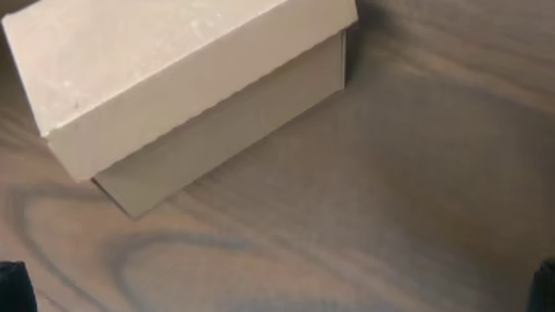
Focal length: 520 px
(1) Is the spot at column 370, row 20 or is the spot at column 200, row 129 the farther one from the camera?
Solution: the spot at column 370, row 20
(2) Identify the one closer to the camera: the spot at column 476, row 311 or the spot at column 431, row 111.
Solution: the spot at column 476, row 311
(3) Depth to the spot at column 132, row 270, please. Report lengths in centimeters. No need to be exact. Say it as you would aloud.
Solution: thirty-seven centimetres
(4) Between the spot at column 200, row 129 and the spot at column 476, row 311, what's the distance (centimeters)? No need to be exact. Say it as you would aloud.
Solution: twenty-one centimetres
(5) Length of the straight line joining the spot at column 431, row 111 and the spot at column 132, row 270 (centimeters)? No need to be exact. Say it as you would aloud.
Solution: twenty-five centimetres
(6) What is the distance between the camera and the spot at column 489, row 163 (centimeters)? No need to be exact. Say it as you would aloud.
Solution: thirty-eight centimetres
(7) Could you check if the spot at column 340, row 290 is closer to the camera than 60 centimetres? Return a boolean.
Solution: true
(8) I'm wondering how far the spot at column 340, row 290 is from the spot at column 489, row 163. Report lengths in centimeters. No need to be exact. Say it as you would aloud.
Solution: fourteen centimetres
